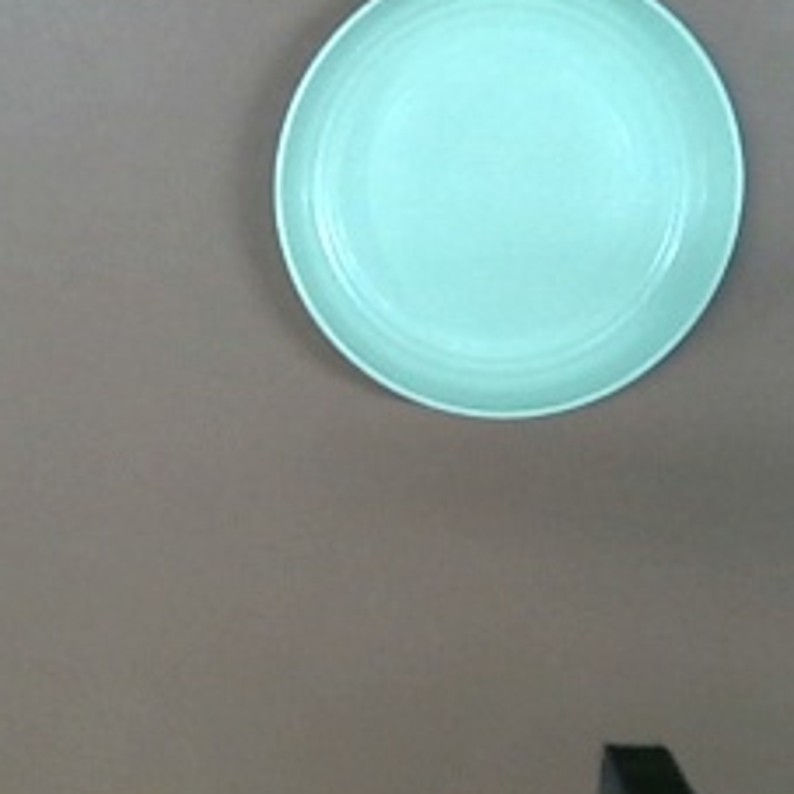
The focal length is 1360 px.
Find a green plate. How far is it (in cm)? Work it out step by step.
Position in the image: (512, 187)
Opposite edges: (342, 353), (676, 19)
Span in the image = sqrt((676 - 342)**2 + (353 - 19)**2) = 472 px
Real span ~ 20.0 cm
Depth = focal length * real span / span in the image = 1360 * 20.0 / 472 = 57.6 cm
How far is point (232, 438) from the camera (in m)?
0.625
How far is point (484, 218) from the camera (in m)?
0.602
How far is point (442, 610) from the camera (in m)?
0.637
